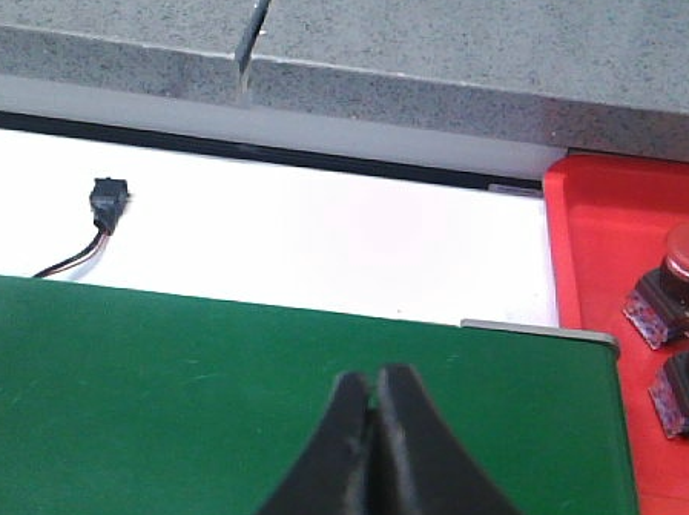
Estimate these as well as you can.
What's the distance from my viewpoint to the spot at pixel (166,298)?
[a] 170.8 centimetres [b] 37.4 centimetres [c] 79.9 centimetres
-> [b] 37.4 centimetres
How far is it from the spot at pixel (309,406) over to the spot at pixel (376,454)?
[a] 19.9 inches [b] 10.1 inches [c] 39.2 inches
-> [b] 10.1 inches
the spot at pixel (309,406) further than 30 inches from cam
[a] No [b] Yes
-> [a] No
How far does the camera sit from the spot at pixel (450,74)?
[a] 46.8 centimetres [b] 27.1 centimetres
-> [a] 46.8 centimetres
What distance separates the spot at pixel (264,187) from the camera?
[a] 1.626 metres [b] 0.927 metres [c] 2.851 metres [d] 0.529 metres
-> [d] 0.529 metres
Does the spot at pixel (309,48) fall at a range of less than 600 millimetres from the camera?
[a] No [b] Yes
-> [b] Yes
